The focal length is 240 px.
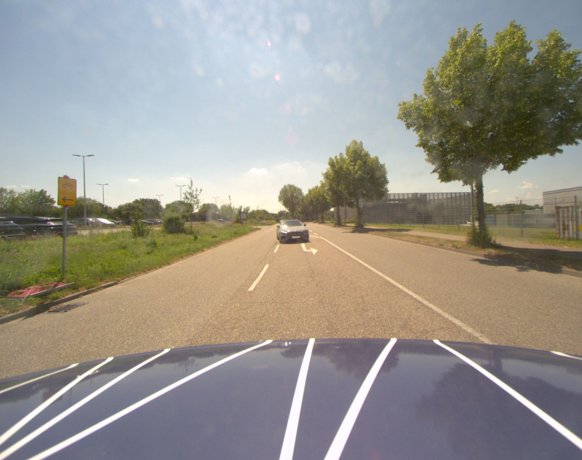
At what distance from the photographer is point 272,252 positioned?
12.3m

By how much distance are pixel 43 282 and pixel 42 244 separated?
784 centimetres

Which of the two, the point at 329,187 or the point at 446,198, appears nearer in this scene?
the point at 329,187

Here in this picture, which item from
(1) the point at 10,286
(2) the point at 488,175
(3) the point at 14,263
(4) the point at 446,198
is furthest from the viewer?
(4) the point at 446,198

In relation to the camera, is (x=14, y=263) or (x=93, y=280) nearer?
(x=93, y=280)

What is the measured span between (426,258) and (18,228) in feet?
56.8

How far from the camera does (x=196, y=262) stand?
1058cm

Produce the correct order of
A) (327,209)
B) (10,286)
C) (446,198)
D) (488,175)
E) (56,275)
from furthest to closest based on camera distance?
(446,198) → (327,209) → (488,175) → (56,275) → (10,286)

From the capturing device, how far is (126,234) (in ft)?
49.1

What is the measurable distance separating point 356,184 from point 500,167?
529 inches

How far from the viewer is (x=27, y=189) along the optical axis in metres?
62.7

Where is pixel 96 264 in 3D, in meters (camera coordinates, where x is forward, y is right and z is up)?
(8.67, -6.33, -1.13)

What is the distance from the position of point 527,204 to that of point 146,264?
18.0 m

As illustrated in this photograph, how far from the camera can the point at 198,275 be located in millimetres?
8097

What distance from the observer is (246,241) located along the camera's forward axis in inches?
743

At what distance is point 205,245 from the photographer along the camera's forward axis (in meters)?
15.1

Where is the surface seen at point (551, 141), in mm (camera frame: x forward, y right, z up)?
(5804, 7082, 2377)

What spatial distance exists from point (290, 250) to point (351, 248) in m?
3.11

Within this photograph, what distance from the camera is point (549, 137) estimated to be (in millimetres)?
6242

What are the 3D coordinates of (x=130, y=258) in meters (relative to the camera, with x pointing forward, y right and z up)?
(9.95, -6.09, -1.07)

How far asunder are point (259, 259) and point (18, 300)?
21.0ft

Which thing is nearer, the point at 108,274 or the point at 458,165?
the point at 108,274

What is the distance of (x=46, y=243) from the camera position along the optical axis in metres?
12.0
